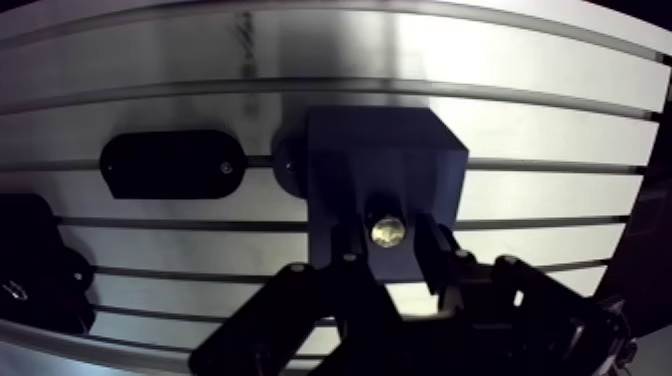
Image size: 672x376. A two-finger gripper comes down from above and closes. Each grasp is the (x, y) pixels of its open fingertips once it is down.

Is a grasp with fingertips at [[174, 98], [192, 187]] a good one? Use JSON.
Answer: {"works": false, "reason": "finger_hits_object"}

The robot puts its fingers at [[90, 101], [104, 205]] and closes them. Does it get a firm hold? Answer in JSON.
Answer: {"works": false, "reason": "slips"}

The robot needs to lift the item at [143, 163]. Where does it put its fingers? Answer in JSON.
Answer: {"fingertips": [[163, 119], [177, 205]]}

